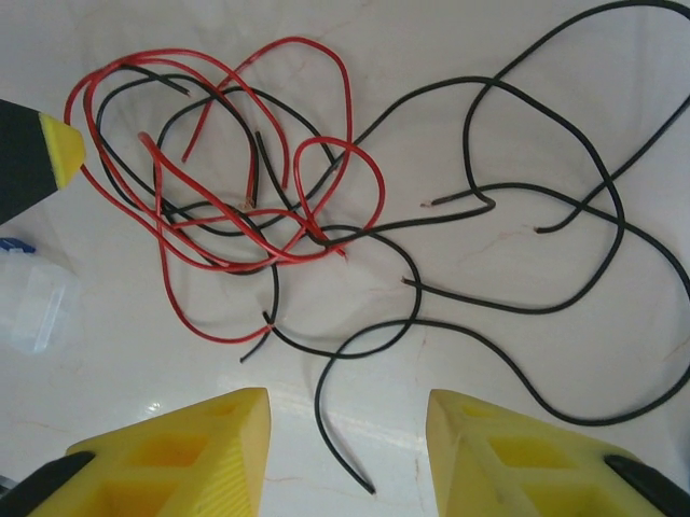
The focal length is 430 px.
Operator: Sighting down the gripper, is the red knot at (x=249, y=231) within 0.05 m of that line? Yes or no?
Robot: No.
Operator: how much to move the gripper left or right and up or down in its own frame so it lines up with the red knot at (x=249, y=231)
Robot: 5.9 cm to the left, then 2.7 cm down.
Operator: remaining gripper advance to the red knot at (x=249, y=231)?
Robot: Around 16.6 cm.
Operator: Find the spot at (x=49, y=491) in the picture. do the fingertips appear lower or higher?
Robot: Higher.
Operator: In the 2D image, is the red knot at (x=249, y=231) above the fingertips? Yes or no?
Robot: Yes.
